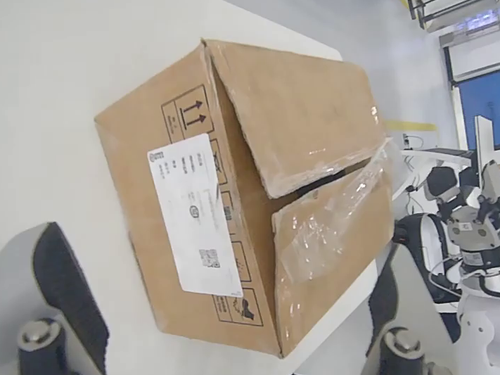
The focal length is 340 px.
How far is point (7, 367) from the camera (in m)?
0.080
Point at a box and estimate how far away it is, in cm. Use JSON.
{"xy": [210, 147], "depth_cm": 24.0}
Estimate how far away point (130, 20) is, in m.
0.366
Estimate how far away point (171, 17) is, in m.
0.409
